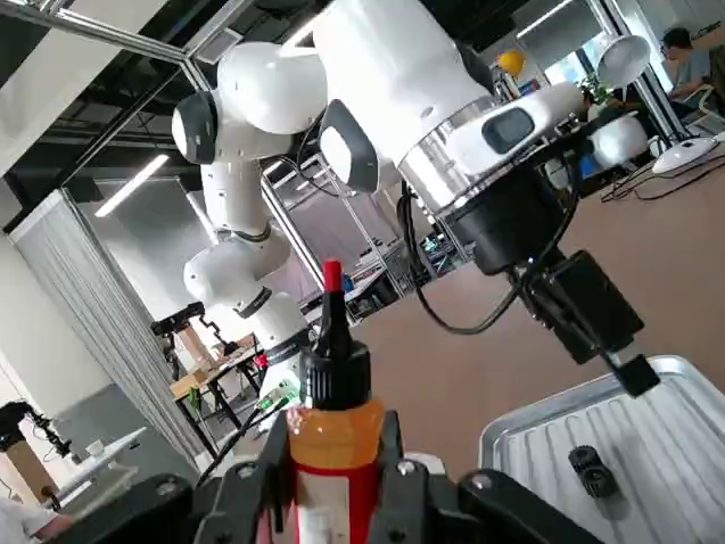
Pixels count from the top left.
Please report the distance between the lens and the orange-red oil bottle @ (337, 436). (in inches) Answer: About 4.8 inches
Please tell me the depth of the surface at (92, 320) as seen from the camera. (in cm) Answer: About 358.4 centimeters
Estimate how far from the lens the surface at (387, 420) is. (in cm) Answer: About 13.9 centimeters
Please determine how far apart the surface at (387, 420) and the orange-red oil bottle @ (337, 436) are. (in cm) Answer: About 2.2 centimeters
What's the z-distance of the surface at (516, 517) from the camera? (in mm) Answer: About 88 millimeters
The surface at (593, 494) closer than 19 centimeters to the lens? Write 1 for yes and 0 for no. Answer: 0
